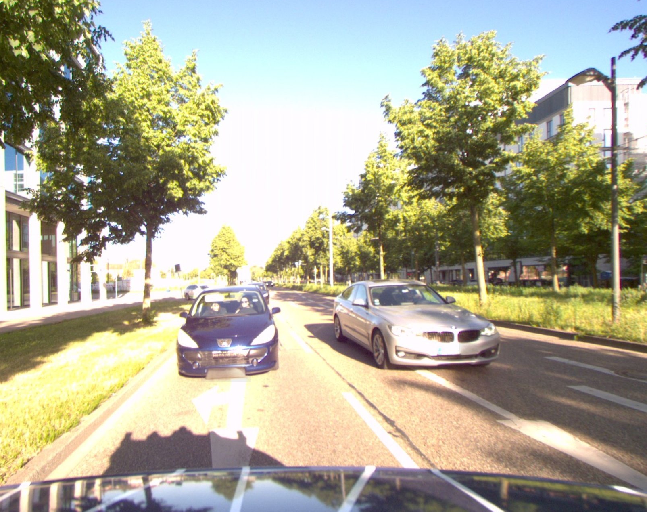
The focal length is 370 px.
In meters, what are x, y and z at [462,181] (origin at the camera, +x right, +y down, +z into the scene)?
(4.82, -2.68, 15.13)

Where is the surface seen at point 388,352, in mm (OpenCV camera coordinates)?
(970, 1586, 6254)

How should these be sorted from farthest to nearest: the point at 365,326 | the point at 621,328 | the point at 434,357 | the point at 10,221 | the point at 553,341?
1. the point at 10,221
2. the point at 553,341
3. the point at 621,328
4. the point at 365,326
5. the point at 434,357

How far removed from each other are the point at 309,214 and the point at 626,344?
4706cm

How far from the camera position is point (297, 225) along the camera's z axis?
65159 mm

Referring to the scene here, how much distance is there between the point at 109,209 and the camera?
37.2 feet

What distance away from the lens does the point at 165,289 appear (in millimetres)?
54187

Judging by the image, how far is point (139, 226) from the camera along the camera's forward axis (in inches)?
599

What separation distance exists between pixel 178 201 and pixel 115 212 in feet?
9.37

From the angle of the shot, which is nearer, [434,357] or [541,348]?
[434,357]

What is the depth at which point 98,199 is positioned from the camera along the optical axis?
9824 mm

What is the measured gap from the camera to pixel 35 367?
241 inches

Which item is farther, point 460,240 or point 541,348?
point 460,240

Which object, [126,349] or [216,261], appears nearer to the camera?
[126,349]

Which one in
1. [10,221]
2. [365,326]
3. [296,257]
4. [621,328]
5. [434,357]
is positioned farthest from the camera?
[296,257]

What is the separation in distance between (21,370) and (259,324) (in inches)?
184

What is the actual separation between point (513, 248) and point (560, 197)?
900 inches

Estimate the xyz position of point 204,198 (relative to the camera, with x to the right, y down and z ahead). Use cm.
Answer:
(-461, -218, 1351)

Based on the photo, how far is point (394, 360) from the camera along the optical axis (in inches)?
249

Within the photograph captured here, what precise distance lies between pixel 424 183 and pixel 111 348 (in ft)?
43.3

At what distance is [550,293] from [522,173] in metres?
7.90

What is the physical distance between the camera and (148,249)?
41.8 ft

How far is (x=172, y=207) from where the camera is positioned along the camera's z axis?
1256cm
